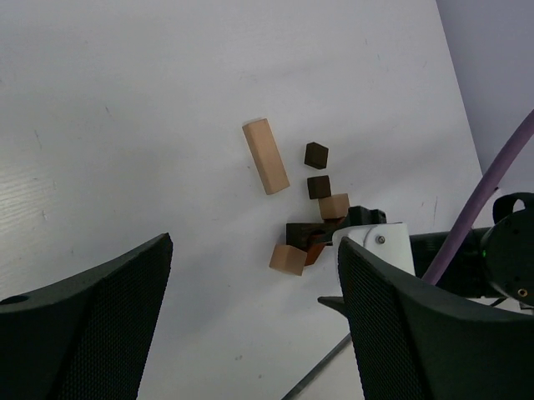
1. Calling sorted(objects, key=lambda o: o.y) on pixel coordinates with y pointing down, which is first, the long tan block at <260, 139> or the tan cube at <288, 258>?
the long tan block
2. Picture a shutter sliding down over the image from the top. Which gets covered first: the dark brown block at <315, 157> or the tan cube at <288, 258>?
the dark brown block
